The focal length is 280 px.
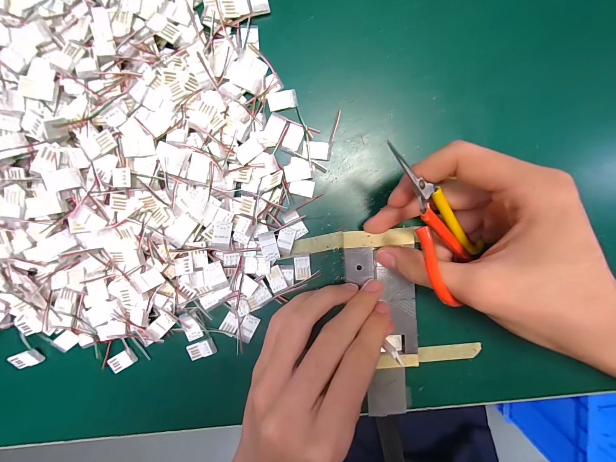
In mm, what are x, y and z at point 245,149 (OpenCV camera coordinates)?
(-42, -55, 188)

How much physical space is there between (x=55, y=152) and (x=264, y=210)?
0.418 feet

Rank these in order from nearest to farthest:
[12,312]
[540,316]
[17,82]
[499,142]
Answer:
[540,316] → [17,82] → [12,312] → [499,142]

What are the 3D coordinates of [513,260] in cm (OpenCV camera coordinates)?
(10.4, 1.5, 14.0)

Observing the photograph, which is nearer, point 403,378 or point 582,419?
point 403,378

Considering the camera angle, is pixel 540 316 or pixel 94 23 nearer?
pixel 540 316

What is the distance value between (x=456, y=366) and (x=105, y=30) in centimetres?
33.0

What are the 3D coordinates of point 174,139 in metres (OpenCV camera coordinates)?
(-0.083, -0.057, 0.172)

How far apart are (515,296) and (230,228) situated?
0.165 meters

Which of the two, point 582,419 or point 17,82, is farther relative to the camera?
point 582,419

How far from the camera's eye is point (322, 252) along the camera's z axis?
202 mm

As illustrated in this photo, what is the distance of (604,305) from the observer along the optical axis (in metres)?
0.129

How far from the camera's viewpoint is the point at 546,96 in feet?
0.931

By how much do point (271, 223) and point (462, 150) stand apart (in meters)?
0.125

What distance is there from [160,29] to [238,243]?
142 mm

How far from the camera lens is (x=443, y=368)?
212 mm

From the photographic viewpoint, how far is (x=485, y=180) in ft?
0.458

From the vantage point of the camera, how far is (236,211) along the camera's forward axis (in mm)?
186

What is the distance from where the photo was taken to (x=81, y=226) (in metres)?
0.171

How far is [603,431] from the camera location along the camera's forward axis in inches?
28.31

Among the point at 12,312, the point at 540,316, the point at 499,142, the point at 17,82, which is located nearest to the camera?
the point at 540,316

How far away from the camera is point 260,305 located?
0.199m

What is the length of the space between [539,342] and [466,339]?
69 millimetres
